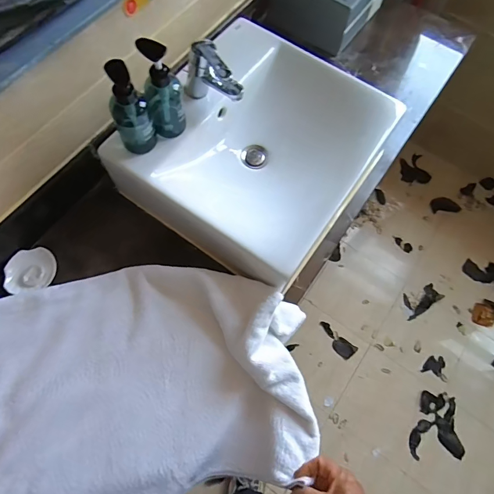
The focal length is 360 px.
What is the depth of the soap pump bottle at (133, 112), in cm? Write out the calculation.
Edges: (111, 59), (145, 153)
True size ≈ 18.5 cm
Size in pixels = √((145 − 111)² + (153 − 59)²) = 100 px
Depth = focal length × true size ÷ size in pixels = 360 × 18.5 ÷ 100 = 66.6 cm
